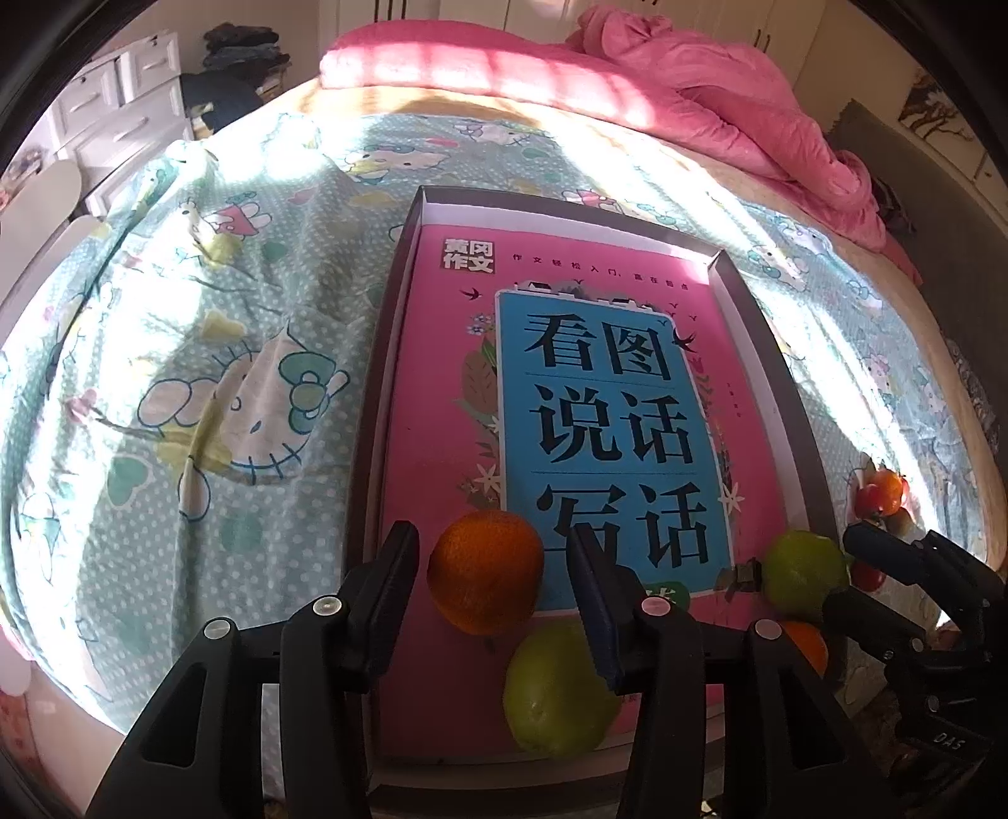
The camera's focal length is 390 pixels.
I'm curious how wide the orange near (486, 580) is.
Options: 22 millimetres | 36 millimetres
36 millimetres
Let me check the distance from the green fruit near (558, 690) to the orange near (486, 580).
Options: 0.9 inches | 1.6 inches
1.6 inches
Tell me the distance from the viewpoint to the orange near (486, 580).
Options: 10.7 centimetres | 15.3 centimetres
10.7 centimetres
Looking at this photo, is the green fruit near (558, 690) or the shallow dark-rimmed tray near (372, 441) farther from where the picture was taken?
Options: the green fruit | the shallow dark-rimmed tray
the shallow dark-rimmed tray
